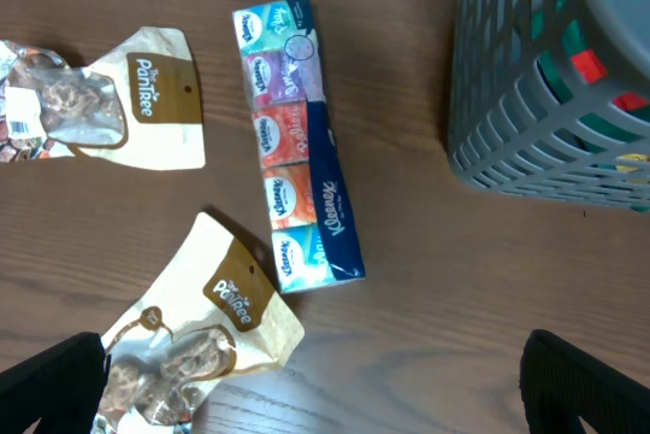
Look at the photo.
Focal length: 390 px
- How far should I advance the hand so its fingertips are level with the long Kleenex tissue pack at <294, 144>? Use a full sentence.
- In the pointing direction, the distance still to close between the jaws and the long Kleenex tissue pack at <294, 144> is 26cm.
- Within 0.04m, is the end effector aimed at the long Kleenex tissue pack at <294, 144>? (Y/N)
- Y
